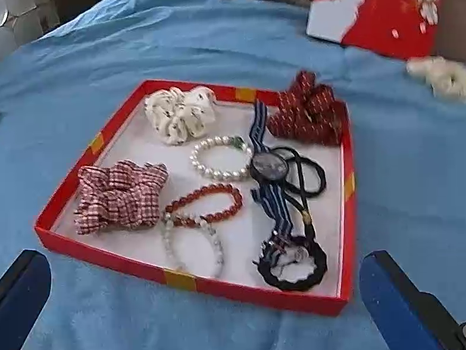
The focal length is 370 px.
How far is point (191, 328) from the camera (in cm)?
25.0
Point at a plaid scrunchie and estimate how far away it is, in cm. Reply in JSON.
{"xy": [120, 204], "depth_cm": 30.2}
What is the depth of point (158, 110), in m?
0.406
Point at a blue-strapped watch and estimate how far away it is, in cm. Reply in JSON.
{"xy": [269, 168], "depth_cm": 34.7}
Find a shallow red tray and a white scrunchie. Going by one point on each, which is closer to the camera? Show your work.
Shallow red tray: at (346, 219), depth ≈ 30.6 cm
White scrunchie: at (183, 114), depth ≈ 39.3 cm
Depths: 30.6 < 39.3
Closer to the camera: shallow red tray
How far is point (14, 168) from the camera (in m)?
0.394
